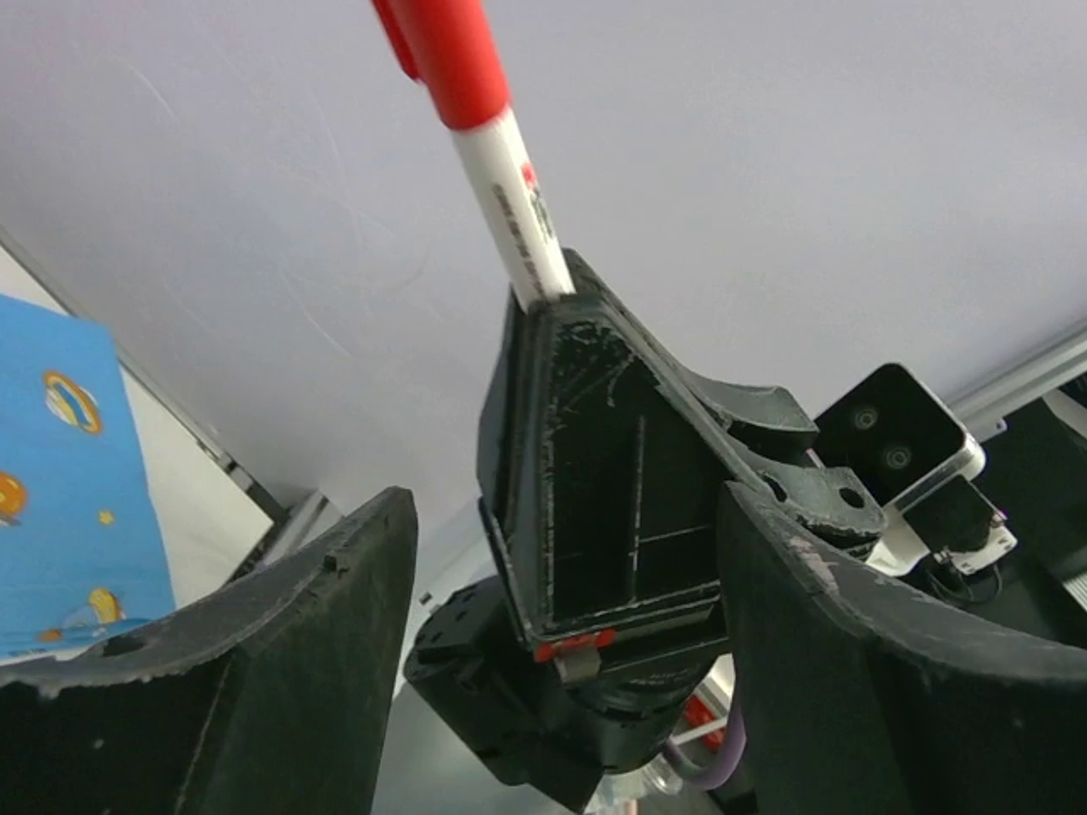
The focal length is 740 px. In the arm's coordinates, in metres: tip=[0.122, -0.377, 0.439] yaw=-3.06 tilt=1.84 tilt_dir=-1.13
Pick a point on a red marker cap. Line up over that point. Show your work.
Red marker cap: pixel (439, 34)
Going straight down, the gripper lands at: (555, 508)
Error right in the picture ≈ -0.076 m
Error up in the picture ≈ -0.021 m (measured parallel to the ground, though from here the point appears above the landing spot)
Picture right, in the arm's axes = (cos(yaw), sin(yaw)) = (cos(-3.06), sin(-3.06)) = (-0.997, -0.082)
Picture up, in the arm's axes = (-sin(yaw), cos(yaw)) = (0.082, -0.997)
Move = error right × picture right + error up × picture up = -0.076 × (-0.997, -0.082) + (-0.021) × (0.082, -0.997) = (0.074, 0.027) m
Target = tip + move = (0.122, -0.377) + (0.074, 0.027) = (0.196, -0.350) m
Length of the move = √(0.074² + 0.027²) = 0.079 m
Already lined up (within 0.02 m)? 0.079 ≥ 0.02, so no
